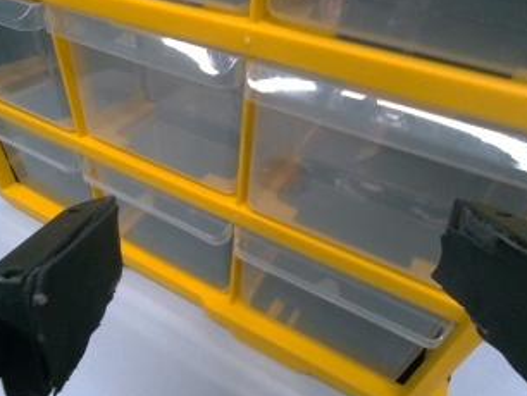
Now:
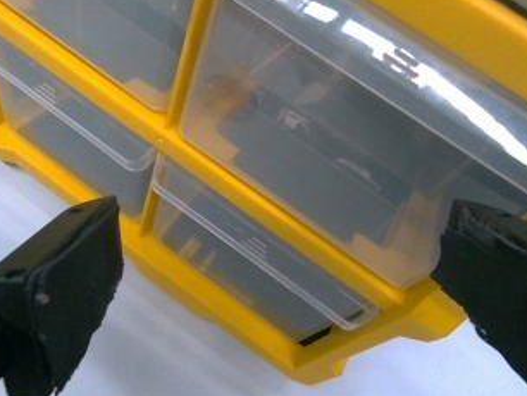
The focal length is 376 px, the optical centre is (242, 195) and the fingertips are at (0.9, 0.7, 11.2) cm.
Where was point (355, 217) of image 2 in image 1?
[407, 243]
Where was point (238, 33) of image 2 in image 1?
[279, 124]
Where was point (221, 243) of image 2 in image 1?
[301, 295]
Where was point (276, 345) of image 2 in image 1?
[376, 387]
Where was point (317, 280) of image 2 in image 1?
[392, 307]
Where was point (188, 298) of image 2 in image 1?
[284, 355]
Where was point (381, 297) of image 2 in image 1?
[452, 309]
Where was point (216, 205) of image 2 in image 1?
[290, 259]
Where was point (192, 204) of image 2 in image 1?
[270, 261]
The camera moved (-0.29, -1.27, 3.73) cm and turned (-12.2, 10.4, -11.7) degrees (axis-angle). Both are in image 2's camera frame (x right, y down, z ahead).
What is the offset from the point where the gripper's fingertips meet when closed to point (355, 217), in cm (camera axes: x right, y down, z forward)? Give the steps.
Match in image 1: (407, 243)
Lens distortion: small
Corrected for the turn = (407, 243) rotated by (12.2, -10.4, 11.7) degrees = (325, 186)
Disparity in y = 186 - 217 = -31 px
Pixels from centre = 186 - 195 = -9 px
Depth = (focal length * move down - pixels from centre * move ahead) / disparity = (376 * (-1.27) - (-9) * 3.73) / (-31) = (-477.52 - (-33.57)) / (-31) = -443.95 / (-31) = 14.3 cm
Right of the camera = (x - centre x) * depth / focal length = (355 - 242) * 14.3 / 376 = 4.3 cm
Down from the camera = (y - centre y) * depth / focal length = (217 - 195) * 14.3 / 376 = 0.8 cm
From the fingertips = (right, down, depth) - fingertips = (4.3, 0.8, 14.3) - (0.9, 0.7, 11.2) = (3.4, 0.1, 3.1) cm
Is that point where the fingertips would close? no
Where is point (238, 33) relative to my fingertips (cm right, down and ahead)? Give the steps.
Match in image 1: (279, 124)
Lens distortion: small
Corrected for the turn = (279, 124) rotated by (12.2, -10.4, 11.7) degrees = (234, 40)
Disparity in y = 40 - 33 = 7 px, too small to triangulate
Depth: about 11.7 cm
Right of the camera = (x - centre x) * depth / focal length = (238 - 242) * 11.7 / 376 = -0.1 cm
Down from the camera = (y - centre y) * depth / focal length = (33 - 195) * 11.7 / 376 = -5.0 cm
From the fingertips = (right, down, depth) - fingertips = (-0.1, -5.0, 11.7) - (0.9, 0.7, 11.2) = (-1.0, -5.7, 0.5) cm
Is that point where the fingertips would close? no
